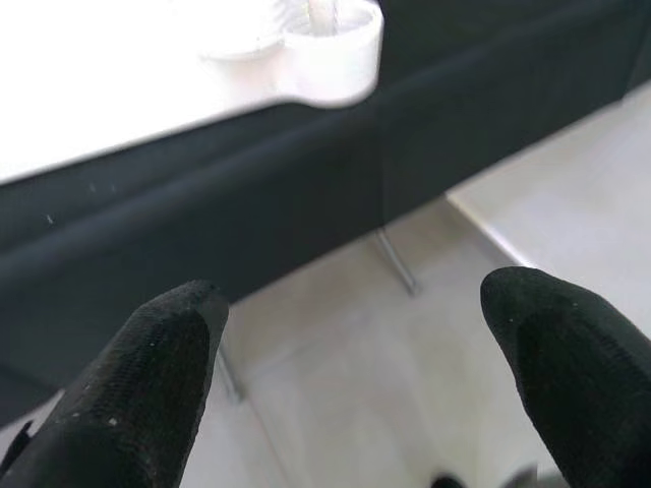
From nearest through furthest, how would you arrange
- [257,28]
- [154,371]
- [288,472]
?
[154,371]
[257,28]
[288,472]

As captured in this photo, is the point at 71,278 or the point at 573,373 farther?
the point at 71,278

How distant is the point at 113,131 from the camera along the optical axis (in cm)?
22.1

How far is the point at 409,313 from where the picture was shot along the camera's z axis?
905 millimetres

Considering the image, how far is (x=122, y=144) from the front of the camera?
23.0 centimetres

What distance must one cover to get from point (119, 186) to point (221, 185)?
5.5 cm

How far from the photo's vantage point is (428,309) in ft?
2.966

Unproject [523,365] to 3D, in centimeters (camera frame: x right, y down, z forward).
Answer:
(3.8, 2.4, 8.1)

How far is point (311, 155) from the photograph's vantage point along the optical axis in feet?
0.809

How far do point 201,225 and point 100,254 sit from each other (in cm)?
5.6

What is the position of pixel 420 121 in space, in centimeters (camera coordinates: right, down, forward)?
(5.9, -7.9, 26.7)

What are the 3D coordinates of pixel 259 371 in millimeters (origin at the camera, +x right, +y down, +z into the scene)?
(-149, 272, 873)

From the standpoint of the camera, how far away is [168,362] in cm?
6.8

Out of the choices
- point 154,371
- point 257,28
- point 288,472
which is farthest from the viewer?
point 288,472

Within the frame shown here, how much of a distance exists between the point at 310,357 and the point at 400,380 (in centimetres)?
19.2

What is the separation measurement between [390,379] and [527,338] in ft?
2.678

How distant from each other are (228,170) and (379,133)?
0.317 ft

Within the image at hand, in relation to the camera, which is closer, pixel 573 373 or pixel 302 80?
pixel 573 373

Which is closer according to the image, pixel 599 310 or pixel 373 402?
pixel 599 310

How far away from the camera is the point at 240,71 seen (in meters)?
0.217

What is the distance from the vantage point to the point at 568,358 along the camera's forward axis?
0.069 metres

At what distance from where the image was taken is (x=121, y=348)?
66 millimetres

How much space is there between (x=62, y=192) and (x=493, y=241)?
850mm
